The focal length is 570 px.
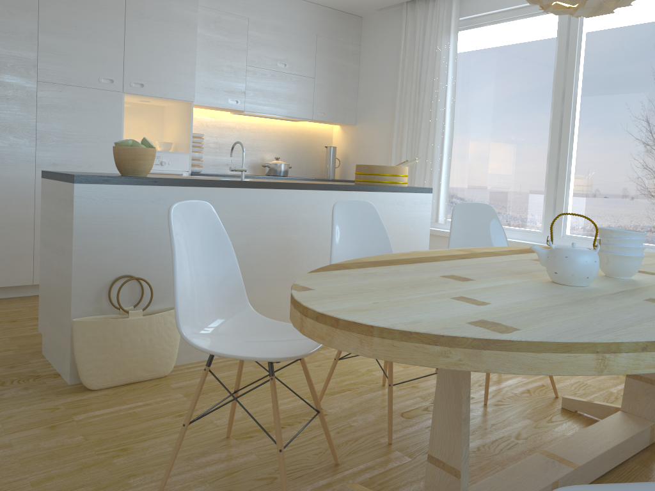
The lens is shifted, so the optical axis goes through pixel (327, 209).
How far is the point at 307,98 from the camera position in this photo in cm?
572

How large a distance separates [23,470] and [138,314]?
2.74ft

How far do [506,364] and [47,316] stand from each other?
2.52 metres

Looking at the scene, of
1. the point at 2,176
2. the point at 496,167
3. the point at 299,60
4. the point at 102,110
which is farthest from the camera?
the point at 299,60

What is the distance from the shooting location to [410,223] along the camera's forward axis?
12.8 ft

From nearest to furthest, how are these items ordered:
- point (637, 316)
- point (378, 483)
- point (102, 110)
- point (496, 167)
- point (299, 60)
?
point (637, 316)
point (378, 483)
point (102, 110)
point (496, 167)
point (299, 60)

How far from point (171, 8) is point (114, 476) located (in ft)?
12.2

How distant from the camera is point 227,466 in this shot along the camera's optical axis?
1933 millimetres

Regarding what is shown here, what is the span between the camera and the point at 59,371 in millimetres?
2685

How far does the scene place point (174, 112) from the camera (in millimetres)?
5007

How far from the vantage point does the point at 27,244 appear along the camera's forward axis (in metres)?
4.03

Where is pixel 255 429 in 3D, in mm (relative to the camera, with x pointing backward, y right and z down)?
(-2218, -282, 861)

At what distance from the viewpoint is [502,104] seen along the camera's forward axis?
485cm

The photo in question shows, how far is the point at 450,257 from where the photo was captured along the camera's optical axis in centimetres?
210

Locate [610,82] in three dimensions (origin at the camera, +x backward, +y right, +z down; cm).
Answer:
(-415, 208, -93)

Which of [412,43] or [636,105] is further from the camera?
[412,43]

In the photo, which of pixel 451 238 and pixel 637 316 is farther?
pixel 451 238

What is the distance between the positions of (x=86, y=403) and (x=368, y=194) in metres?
2.00

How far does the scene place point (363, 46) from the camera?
19.9 ft

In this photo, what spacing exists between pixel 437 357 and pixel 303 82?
487 cm

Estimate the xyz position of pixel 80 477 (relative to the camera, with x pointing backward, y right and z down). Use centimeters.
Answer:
(-182, -79, 86)

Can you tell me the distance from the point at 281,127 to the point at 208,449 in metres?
4.34
